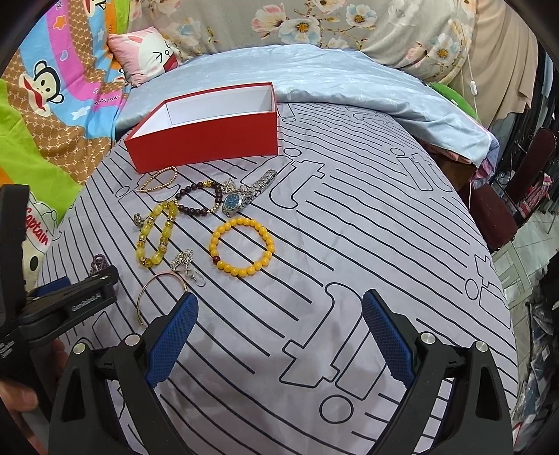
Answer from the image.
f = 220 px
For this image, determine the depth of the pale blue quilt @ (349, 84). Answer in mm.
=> Somewhere near 472 mm.
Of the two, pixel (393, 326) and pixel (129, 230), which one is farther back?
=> Pixel (129, 230), it's more distant.
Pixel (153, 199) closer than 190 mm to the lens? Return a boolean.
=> false
